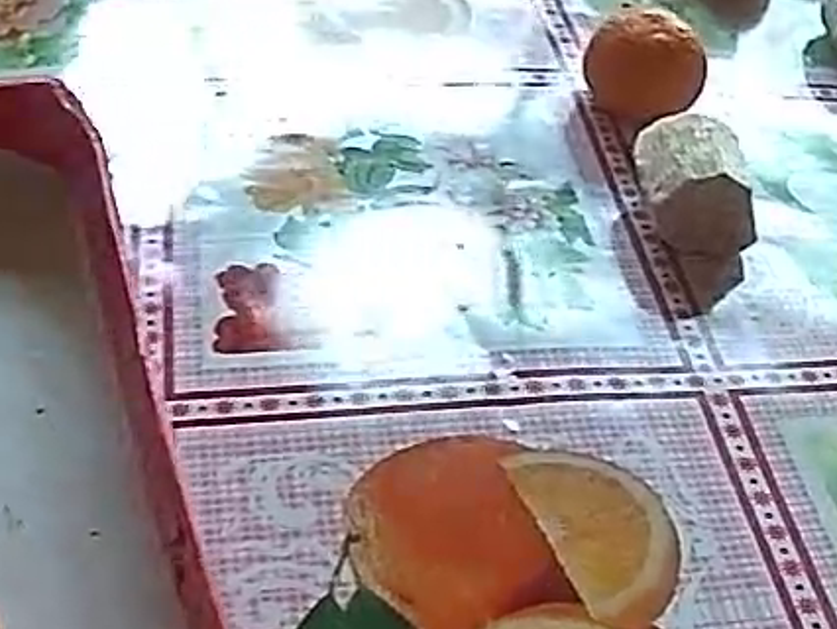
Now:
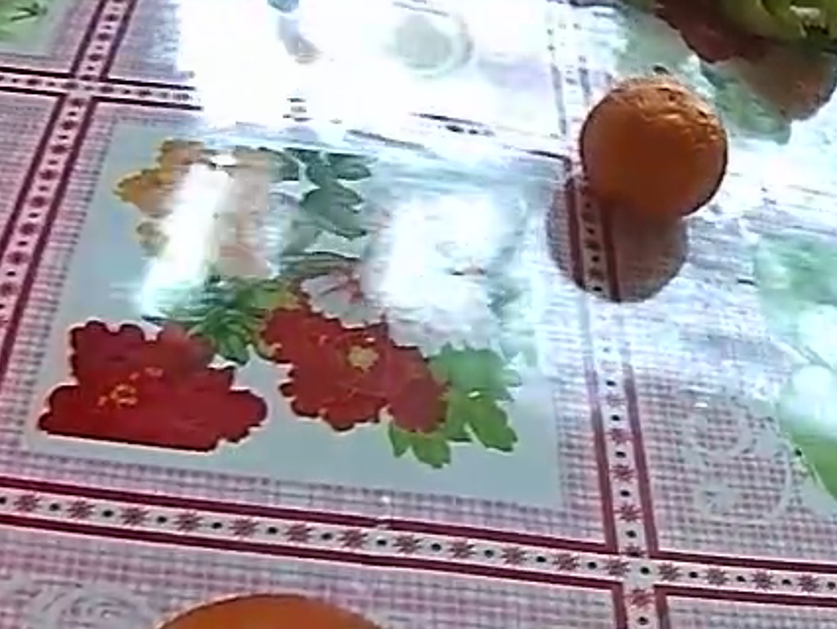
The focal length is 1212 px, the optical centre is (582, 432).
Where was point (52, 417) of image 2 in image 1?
[222, 341]
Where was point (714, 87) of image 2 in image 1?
[675, 11]
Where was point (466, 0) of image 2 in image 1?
out of view
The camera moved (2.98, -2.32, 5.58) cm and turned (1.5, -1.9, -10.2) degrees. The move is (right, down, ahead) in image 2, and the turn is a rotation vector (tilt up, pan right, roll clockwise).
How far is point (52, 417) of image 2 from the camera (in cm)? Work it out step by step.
Match in image 1: (222, 341)
Lens distortion: too large to triangulate
Depth by eye ≈ 20.2 cm
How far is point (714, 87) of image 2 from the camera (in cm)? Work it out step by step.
Match in image 1: (675, 11)
Lens distortion: too large to triangulate
Depth by eye ≈ 33.4 cm
